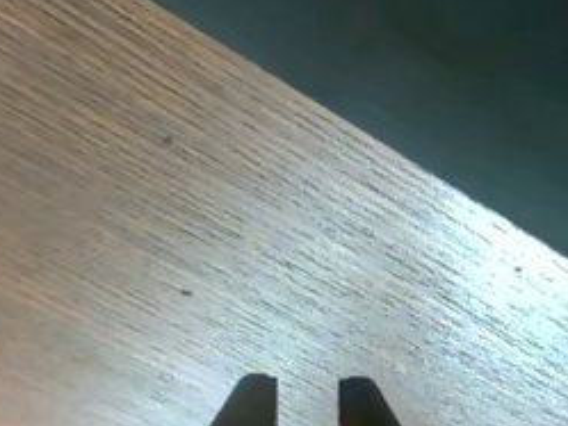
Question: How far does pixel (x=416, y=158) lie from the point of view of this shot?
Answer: approximately 13.0 centimeters

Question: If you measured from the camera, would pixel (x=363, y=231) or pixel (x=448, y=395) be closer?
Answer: pixel (x=363, y=231)

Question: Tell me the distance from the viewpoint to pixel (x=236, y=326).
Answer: approximately 16.7 centimeters

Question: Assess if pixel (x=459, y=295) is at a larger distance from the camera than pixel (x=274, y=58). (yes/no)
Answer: yes

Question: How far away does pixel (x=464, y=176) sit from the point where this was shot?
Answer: approximately 13.1 centimeters

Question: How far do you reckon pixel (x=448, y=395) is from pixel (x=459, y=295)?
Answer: approximately 3.4 centimeters

